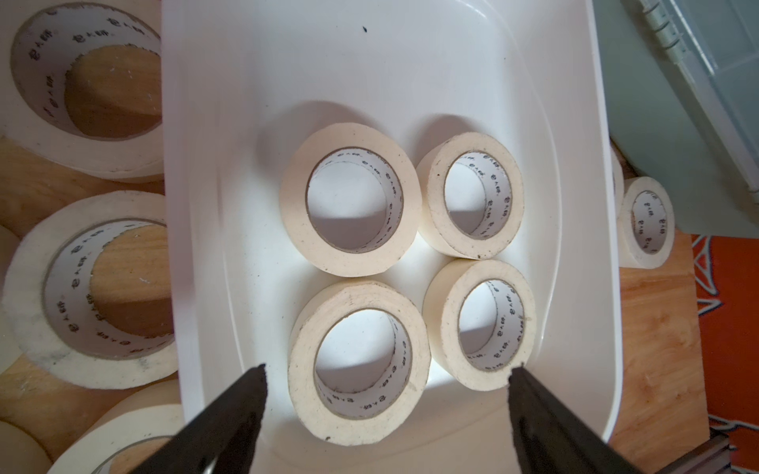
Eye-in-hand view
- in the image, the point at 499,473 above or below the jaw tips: Below
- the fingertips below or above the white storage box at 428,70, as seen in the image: Below
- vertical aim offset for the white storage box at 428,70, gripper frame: Up by 0.102 m
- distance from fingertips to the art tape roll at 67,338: 0.192 m
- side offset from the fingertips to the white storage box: Right by 0.048 m
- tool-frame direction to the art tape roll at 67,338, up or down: Down
